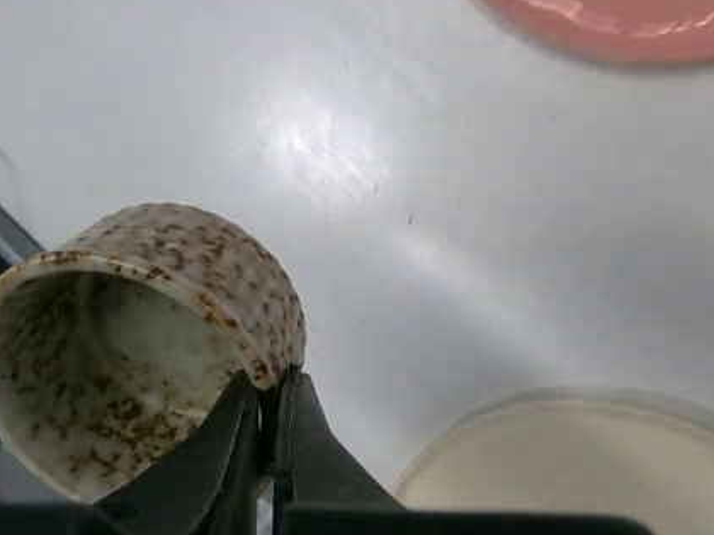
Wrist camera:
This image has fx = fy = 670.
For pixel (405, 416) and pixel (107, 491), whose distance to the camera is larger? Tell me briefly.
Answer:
Farther: pixel (405, 416)
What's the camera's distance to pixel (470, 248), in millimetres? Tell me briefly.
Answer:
308mm.
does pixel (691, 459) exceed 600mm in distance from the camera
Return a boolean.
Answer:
False
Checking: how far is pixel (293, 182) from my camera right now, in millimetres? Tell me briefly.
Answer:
Depth: 330mm.
